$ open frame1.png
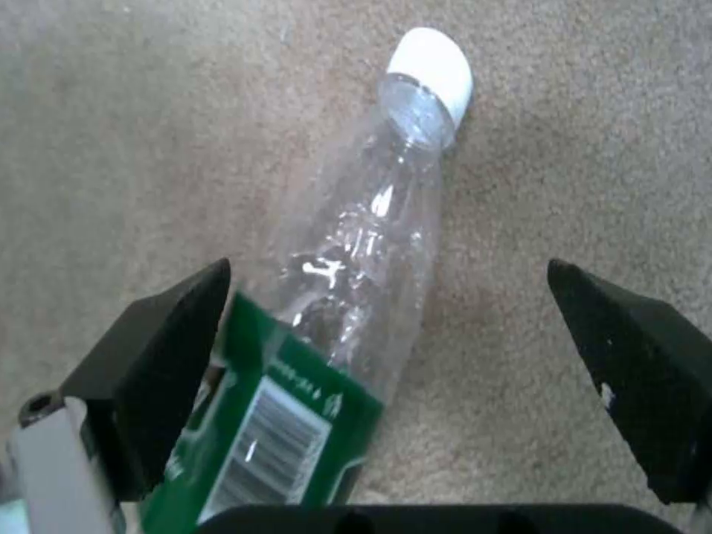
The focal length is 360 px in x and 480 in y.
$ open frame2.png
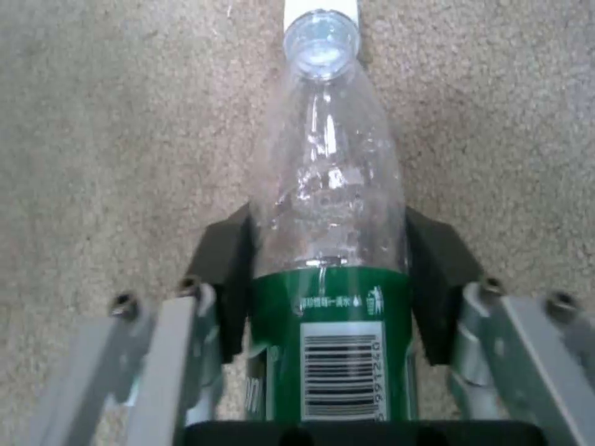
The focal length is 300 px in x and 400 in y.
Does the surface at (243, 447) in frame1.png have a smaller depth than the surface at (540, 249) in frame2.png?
Yes
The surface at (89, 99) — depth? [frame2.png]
161 millimetres
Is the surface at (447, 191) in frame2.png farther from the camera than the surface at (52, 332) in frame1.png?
No
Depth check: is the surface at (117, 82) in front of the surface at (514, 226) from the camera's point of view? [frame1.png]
No
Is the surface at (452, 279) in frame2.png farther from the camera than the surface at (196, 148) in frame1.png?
No
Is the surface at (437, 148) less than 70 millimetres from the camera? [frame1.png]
No
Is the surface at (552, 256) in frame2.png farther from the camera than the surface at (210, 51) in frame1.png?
No
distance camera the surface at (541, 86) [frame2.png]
137 millimetres
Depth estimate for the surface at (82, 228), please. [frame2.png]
152 millimetres
